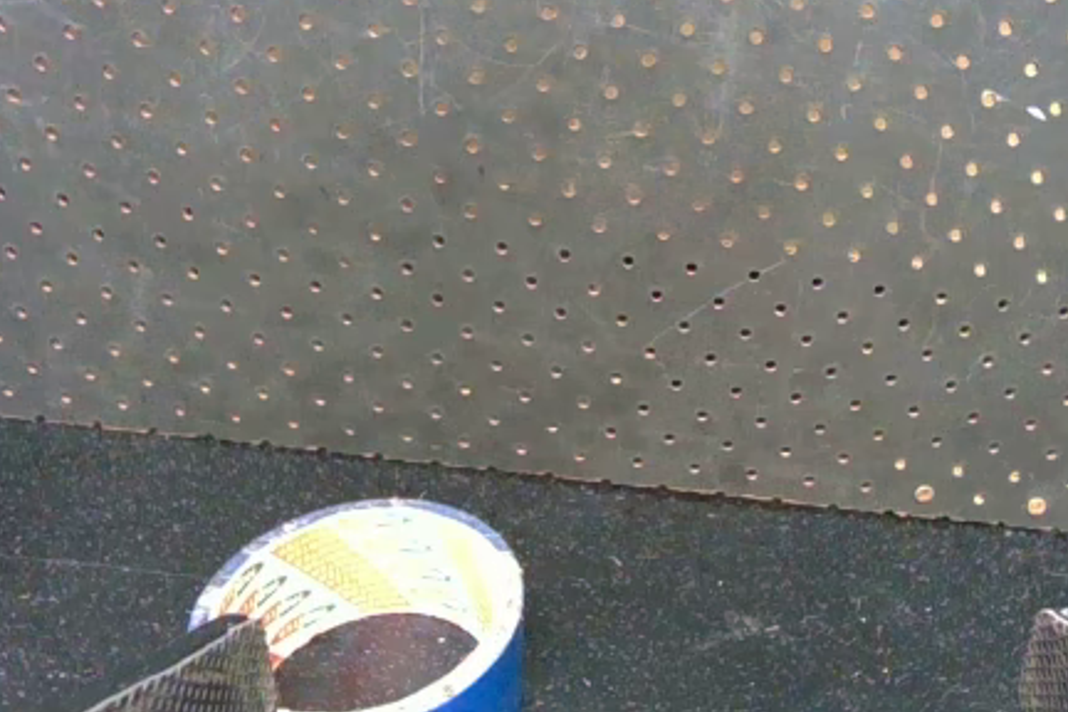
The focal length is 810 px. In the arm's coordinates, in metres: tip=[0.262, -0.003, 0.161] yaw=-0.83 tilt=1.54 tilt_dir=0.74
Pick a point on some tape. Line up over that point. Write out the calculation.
Tape: pixel (372, 557)
Spot straight below the gripper: below the image
Offset right in the image ≈ -0.084 m
Offset up in the image ≈ 0.131 m
Image right, in the arm's axes = (cos(yaw), sin(yaw)) = (cos(-0.83), sin(-0.83)) = (0.675, -0.738)
Image up, in the arm's axes = (-sin(yaw), cos(yaw)) = (0.738, 0.675)
Move = offset right × image right + offset up × image up = -0.084 × (0.675, -0.738) + 0.131 × (0.738, 0.675) = (0.040, 0.150) m
New position = tip + move = (0.262, -0.003) + (0.040, 0.150) = (0.302, 0.147) m
Length of the move = √(0.040² + 0.150²) = 0.155 m
Lined up before moving (within 0.02 m)? 0.155 ≥ 0.02, so no
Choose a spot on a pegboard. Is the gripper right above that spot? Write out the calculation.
Pegboard: pixel (911, 221)
Spot straight below the gripper: below the image
Offset right in the image ≈ 0.102 m
Offset up in the image ≈ 0.247 m
Image right, in the arm's axes = (cos(yaw), sin(yaw)) = (cos(-0.83), sin(-0.83)) = (0.675, -0.738)
Image up, in the arm's axes = (-sin(yaw), cos(yaw)) = (0.738, 0.675)
Move = offset right × image right + offset up × image up = 0.102 × (0.675, -0.738) + 0.247 × (0.738, 0.675) = (0.251, 0.091) m
New position = tip + move = (0.262, -0.003) + (0.251, 0.091) = (0.513, 0.088) m
Length of the move = √(0.251² + 0.091²) = 0.267 m
Lined up (within 0.02 m)? 0.267 ≥ 0.02, so no
